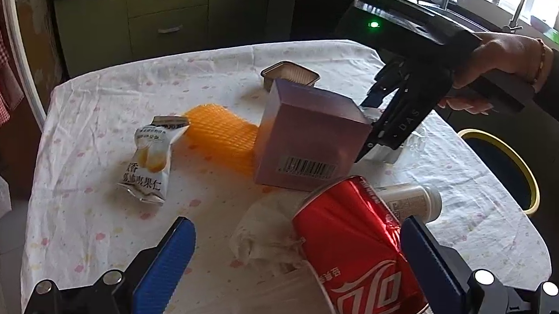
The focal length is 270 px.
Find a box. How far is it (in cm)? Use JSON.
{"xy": [312, 133], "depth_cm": 20.5}
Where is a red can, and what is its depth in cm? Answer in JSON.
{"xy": [349, 233], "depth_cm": 16.8}
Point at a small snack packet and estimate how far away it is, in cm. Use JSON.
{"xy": [145, 179], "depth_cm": 22.1}
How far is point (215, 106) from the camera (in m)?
0.306
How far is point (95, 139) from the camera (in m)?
0.268
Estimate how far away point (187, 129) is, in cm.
26.6
